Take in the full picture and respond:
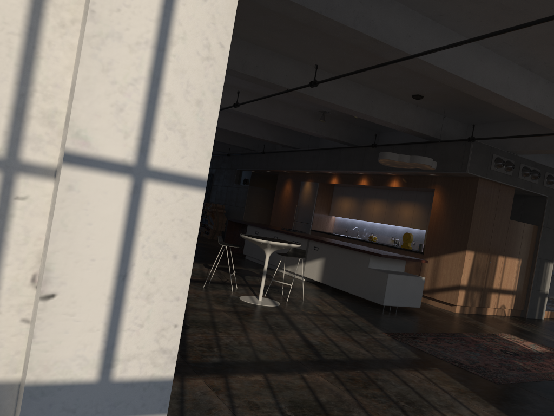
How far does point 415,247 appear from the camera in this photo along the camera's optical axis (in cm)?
1161

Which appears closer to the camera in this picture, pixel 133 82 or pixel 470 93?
pixel 133 82

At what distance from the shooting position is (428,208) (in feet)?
36.5

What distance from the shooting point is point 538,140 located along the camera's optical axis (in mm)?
9079

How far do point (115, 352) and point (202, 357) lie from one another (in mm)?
2937

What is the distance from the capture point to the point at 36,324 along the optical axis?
1268 millimetres

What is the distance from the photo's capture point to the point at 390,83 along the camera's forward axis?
335 inches

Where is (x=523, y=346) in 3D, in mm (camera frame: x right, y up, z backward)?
(3365, -1897, -7113)

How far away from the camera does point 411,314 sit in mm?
8359

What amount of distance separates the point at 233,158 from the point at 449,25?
13.3m

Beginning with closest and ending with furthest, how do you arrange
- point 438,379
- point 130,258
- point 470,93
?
point 130,258
point 438,379
point 470,93

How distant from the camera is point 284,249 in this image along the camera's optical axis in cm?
1114

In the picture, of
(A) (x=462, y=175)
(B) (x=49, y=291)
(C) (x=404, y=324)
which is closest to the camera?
(B) (x=49, y=291)

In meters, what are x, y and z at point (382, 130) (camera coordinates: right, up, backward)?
(2.25, 2.32, -12.70)

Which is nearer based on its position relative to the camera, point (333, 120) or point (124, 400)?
point (124, 400)

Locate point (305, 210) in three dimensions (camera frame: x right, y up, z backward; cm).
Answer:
(24, 24, -1443)

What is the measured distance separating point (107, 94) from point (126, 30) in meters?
0.19

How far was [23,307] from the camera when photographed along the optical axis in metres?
1.37

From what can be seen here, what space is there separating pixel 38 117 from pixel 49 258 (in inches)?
15.9

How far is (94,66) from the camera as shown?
128cm

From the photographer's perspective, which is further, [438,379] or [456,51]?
[456,51]

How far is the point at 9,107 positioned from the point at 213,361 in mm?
3224

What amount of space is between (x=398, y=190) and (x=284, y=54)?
5.34m
